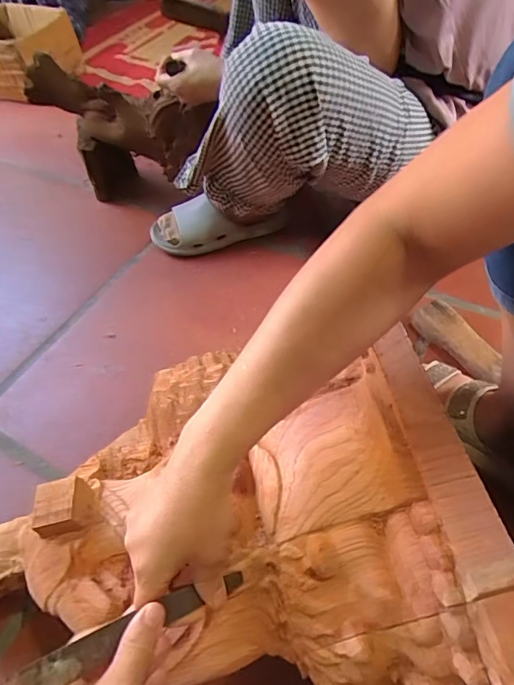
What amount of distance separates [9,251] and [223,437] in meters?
0.758

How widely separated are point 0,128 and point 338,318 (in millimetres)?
1228

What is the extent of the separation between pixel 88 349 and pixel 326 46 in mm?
516

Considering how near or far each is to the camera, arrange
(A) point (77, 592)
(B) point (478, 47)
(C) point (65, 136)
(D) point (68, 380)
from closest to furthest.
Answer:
(A) point (77, 592) < (B) point (478, 47) < (D) point (68, 380) < (C) point (65, 136)

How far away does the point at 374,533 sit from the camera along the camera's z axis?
35.3 cm

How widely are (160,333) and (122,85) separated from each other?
92.7cm

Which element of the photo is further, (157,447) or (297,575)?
(157,447)

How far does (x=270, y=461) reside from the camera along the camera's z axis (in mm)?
406

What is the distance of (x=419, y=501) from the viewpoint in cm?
34.1

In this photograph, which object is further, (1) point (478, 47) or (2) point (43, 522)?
(1) point (478, 47)

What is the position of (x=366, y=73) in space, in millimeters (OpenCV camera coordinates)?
(117, -289, 513)

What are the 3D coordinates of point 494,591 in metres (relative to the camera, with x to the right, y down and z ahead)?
(0.145, 0.152, 0.291)

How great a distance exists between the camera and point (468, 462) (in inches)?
13.42

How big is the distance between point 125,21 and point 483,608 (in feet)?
6.045

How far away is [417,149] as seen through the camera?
0.611 metres

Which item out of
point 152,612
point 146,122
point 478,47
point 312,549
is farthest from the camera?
point 146,122

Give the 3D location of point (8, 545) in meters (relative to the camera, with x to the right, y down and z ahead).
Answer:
(-0.238, 0.195, 0.458)

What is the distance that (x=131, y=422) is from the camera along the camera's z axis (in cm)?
66.3

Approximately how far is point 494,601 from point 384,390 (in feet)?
0.531

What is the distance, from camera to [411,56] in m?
0.611

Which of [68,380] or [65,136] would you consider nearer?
[68,380]

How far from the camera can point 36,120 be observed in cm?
115.1

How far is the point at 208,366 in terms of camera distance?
0.515 metres
